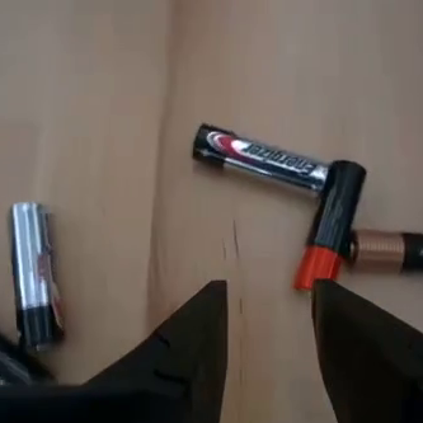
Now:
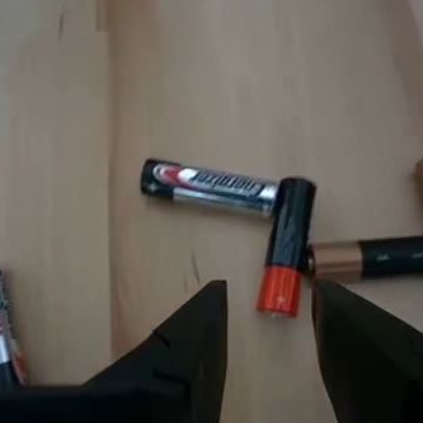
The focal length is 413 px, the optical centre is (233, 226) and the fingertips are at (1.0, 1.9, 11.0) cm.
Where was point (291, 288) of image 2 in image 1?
[330, 271]
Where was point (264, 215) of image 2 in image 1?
[312, 194]
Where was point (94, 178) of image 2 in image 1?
[145, 136]
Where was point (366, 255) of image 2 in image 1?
[409, 248]
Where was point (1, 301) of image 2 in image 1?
[46, 246]
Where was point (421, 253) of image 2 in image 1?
out of view
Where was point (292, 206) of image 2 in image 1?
[341, 189]
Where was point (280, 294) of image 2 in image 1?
[318, 275]
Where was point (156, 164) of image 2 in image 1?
[211, 130]
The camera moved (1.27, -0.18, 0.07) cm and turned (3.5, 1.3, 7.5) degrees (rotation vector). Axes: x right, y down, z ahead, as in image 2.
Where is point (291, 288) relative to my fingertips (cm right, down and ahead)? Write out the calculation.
Same point in image 1: (330, 271)
Lens distortion: small
Without the rotation = (330, 271) rotated by (-3.5, -1.3, -7.5) degrees = (328, 284)
Disparity in x = 328 - 291 = 37 px
Pixels from centre = 328 - 233 = 95 px
Depth = (focal length · move right - pixels from centre · move ahead) / disparity = (413 · 1.27 - 95 · 0.07) / 37 = (524.51 - 6.65) / 37 = 517.86 / 37 = 14.0 cm
Right of the camera = (x - centre x) · depth / focal length = (291 - 233) · 14.0 / 413 = 2.0 cm
Down from the camera = (y - centre y) · depth / focal length = (288 - 226) · 14.0 / 413 = 2.1 cm
Offset = (right, down, depth) - fingertips = (2.0, 2.1, 14.0) - (1.0, 1.9, 11.0) = (1.0, 0.2, 3.0) cm
Would closing now pinch that exact spot? no
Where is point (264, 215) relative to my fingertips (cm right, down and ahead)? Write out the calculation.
Same point in image 1: (312, 194)
Lens distortion: small
Without the rotation = (312, 194) rotated by (-3.5, -1.3, -7.5) degrees = (299, 210)
Disparity in x = 299 - 264 = 35 px
Pixels from centre = 299 - 233 = 66 px
Depth = (focal length · move right - pixels from centre · move ahead) / disparity = (413 · 1.27 - 66 · 0.07) / 35 = (524.51 - 4.62) / 35 = 519.89 / 35 = 14.9 cm
Right of the camera = (x - centre x) · depth / focal length = (264 - 233) · 14.9 / 413 = 1.1 cm
Down from the camera = (y - centre y) · depth / focal length = (215 - 226) · 14.9 / 413 = -0.4 cm
Offset = (right, down, depth) - fingertips = (1.1, -0.4, 14.9) - (1.0, 1.9, 11.0) = (0.1, -2.3, 3.9) cm
Would closing now pinch that exact spot? no
